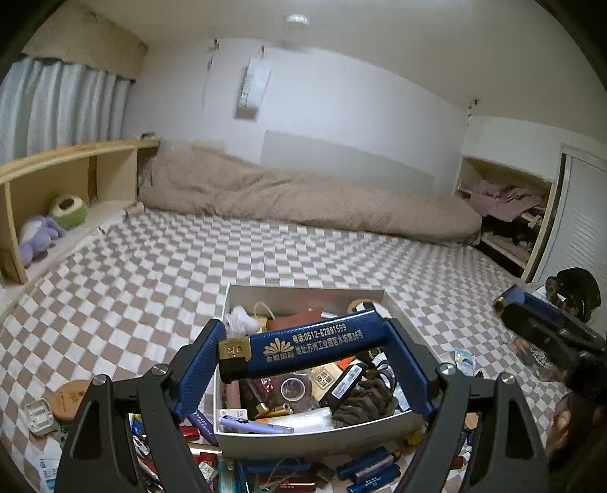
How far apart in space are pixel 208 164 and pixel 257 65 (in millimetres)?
573

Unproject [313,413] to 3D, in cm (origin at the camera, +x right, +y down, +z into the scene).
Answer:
(1.4, 17.2, 22.2)

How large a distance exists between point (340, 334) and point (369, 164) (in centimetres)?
137.2

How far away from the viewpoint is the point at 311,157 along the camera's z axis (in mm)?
1205

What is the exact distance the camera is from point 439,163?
52.24 inches

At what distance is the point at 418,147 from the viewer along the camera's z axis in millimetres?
1257

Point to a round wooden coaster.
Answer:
(70,400)

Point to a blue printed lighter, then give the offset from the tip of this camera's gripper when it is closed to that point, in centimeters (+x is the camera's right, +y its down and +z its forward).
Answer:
(303, 347), offset (0.1, 0.4, -3.1)

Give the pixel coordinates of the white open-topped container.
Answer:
[303,432]

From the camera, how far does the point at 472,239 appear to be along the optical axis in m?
1.18

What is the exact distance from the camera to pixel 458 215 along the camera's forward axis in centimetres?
114.4

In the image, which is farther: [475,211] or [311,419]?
[475,211]

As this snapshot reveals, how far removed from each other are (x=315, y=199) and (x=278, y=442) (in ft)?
3.23

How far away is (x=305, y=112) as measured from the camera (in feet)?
3.55

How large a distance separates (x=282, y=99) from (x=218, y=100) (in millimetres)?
345

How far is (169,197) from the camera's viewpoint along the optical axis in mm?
843

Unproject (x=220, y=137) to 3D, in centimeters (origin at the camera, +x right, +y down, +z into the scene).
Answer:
(-43.1, -65.7, 107.3)

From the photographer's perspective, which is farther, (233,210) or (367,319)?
(233,210)

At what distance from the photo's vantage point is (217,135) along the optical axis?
3.494 feet

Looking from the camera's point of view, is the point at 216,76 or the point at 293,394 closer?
the point at 293,394
